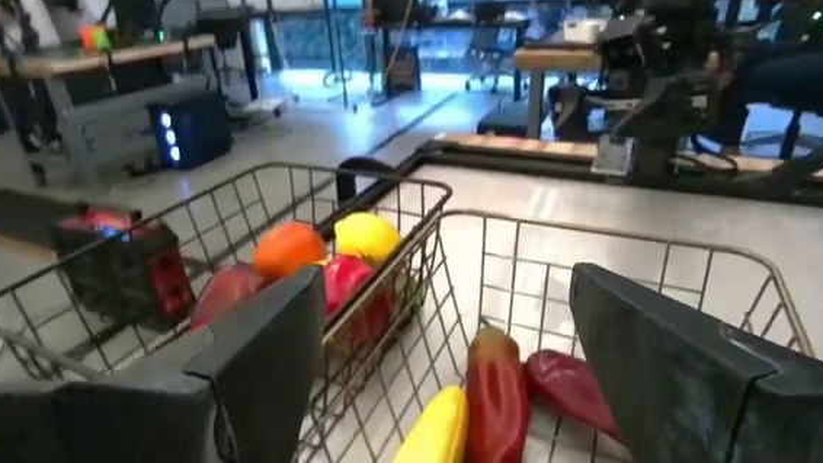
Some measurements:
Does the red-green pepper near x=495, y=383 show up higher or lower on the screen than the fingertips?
lower
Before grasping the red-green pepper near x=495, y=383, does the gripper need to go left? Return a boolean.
false
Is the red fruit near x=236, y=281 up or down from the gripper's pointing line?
down
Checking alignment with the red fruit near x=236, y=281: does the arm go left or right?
left
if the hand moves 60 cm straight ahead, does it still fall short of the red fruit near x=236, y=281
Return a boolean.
false
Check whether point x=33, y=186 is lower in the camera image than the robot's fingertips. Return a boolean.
false
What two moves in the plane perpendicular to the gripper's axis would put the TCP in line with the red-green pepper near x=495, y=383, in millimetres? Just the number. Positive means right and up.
[52, -173]
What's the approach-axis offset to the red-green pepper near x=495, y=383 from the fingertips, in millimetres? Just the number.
169
